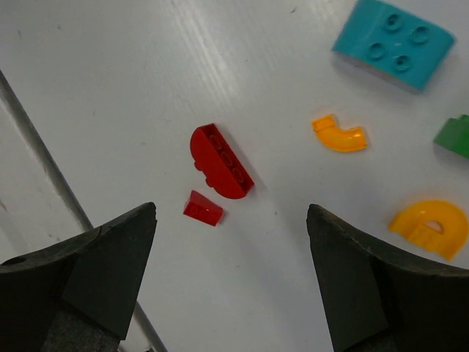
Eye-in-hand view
<question>Where does the cyan lego at (382,36) sit, left or right, with respect to the gripper?</question>
<answer>Right</answer>
<question>How far is it, along the gripper's heading, from the fingertips to the small green brick? Give it in m.</question>
<answer>0.053 m</answer>
<question>Quick check: fingertips to the cyan lego at (382,36), along the approach axis, how far? Give it in m.</question>
<answer>0.083 m</answer>
<question>In the left-right direction, how far is the curved red lego at (215,159) from the fingers? Give it in m.</question>
<answer>0.014 m to the left</answer>
<question>How far do I need to slide sideways to line up with the orange curved lego at (411,221)? Give it in m.</question>
<answer>0.134 m to the right</answer>
<question>Is the small green brick further left than the gripper is? Write 1 for yes and 0 for no.</question>
<answer>0</answer>
<question>How deep is the orange curved lego at (411,221) relative to the fingertips, in the gripper's pointing direction? Give it in m.</question>
<answer>0.030 m</answer>
